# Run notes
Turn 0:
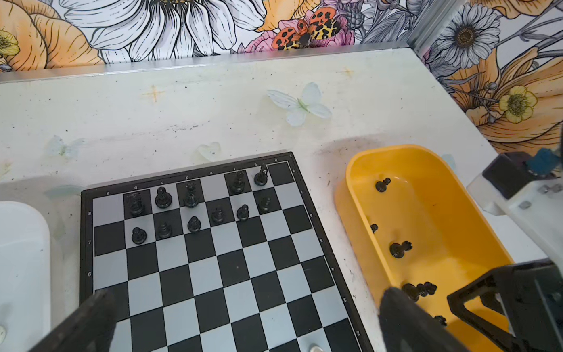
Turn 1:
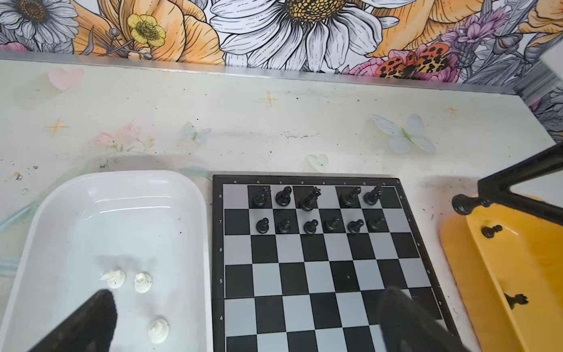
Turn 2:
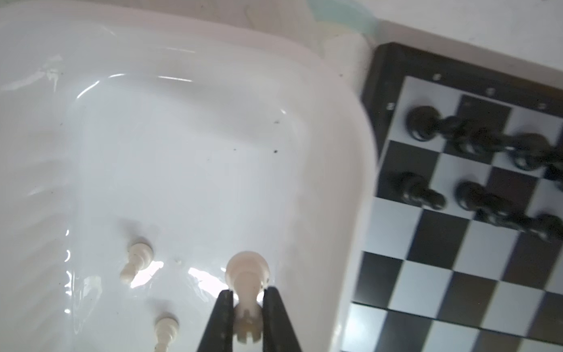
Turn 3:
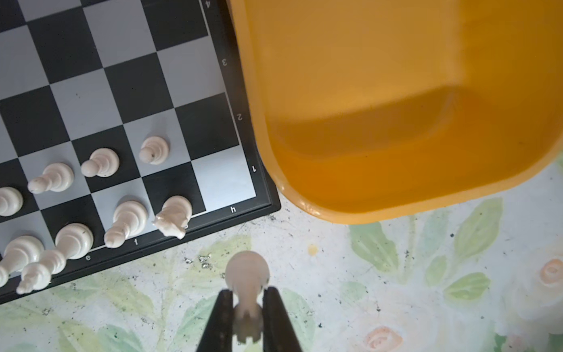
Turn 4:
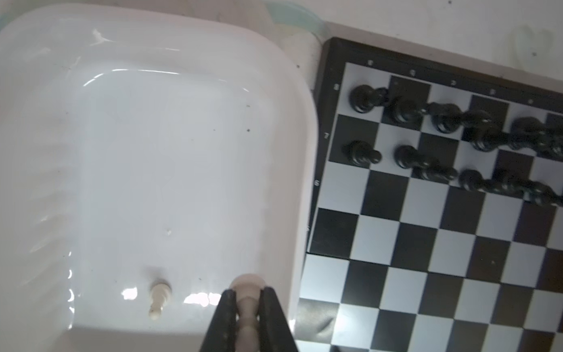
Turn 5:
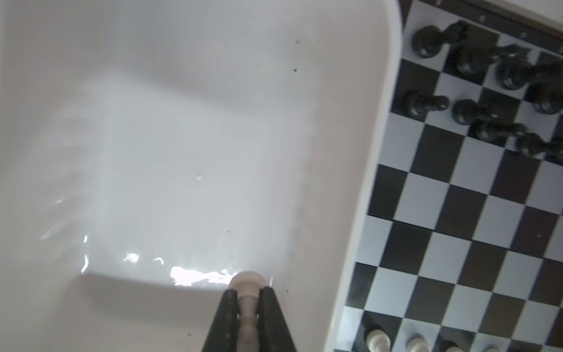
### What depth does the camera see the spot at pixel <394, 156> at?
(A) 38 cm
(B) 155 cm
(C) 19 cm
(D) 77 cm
C

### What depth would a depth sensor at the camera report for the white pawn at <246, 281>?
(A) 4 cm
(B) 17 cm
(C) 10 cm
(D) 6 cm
C

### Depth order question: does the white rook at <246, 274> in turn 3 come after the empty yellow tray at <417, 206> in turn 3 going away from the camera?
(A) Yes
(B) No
B

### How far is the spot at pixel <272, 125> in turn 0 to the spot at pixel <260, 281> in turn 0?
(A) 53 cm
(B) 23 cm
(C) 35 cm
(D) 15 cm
B

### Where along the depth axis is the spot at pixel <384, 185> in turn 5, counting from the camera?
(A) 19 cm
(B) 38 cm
A

